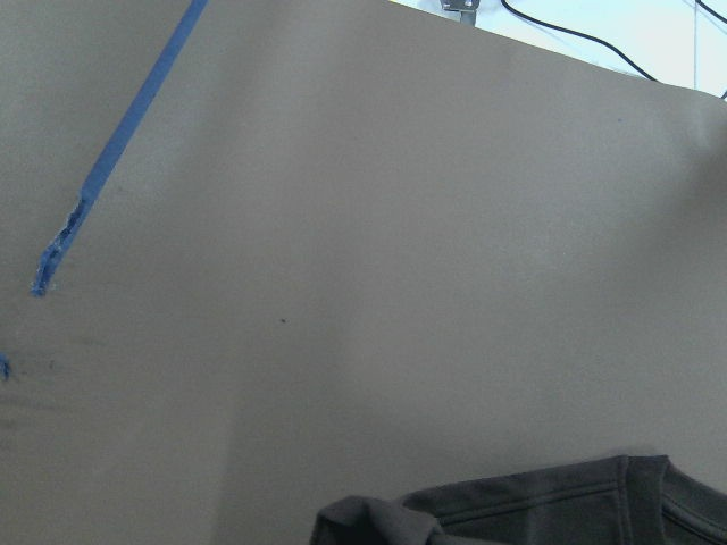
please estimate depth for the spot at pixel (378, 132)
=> 12.4 inches
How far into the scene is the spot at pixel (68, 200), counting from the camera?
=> 10.8 inches
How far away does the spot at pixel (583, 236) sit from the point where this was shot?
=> 12.0 inches
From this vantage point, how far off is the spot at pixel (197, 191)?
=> 11.2 inches
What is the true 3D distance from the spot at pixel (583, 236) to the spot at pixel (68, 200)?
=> 11.1 inches
